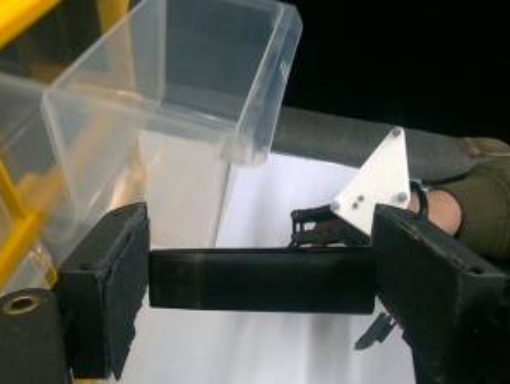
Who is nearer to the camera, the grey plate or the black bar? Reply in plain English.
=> Depth-wise, of the grey plate and the black bar, the nearer is the black bar.
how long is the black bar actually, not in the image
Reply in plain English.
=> The object referred to as the black bar is roughly 5 cm long.
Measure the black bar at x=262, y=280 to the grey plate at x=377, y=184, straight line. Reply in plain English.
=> The straight-line distance between the black bar and the grey plate is 24 cm.
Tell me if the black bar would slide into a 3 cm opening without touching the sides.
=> Yes.
